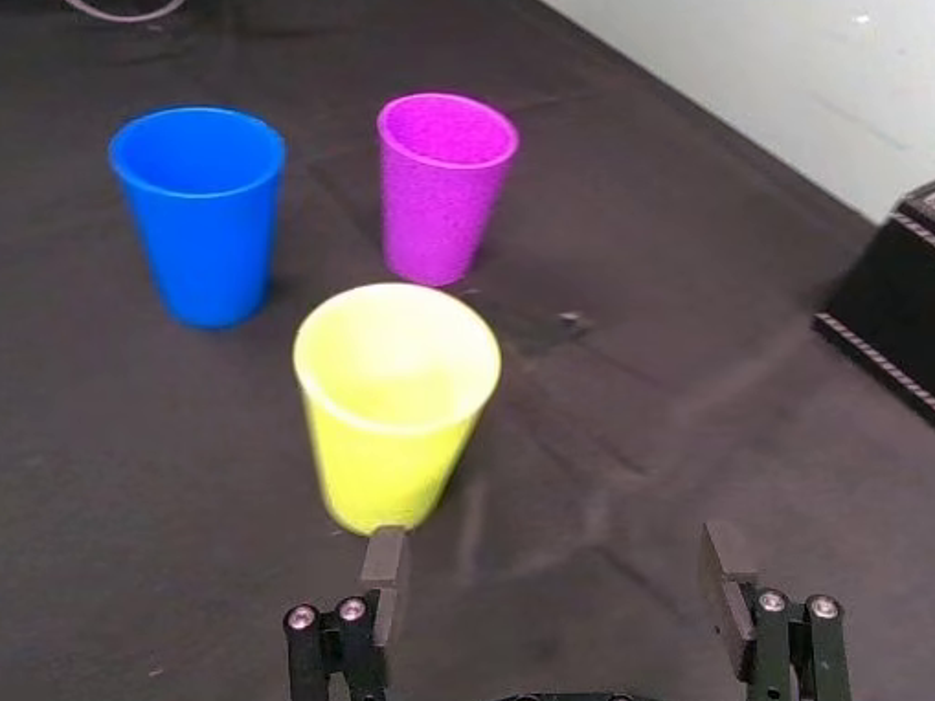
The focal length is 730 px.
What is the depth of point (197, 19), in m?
0.534
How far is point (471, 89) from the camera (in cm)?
54.2
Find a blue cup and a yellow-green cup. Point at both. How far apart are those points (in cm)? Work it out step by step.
Blue cup: at (199, 211), depth ≈ 27.2 cm
Yellow-green cup: at (395, 404), depth ≈ 28.0 cm
Gap across the image ≈ 10.4 cm
Depth gap = 28.0 - 27.2 = 0.8 cm
Straight-line distance = sqrt(gap across the image^2 + depth gap^2) = sqrt(10.4^2 + 0.8^2) = 10.4 cm
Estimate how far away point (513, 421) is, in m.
0.328
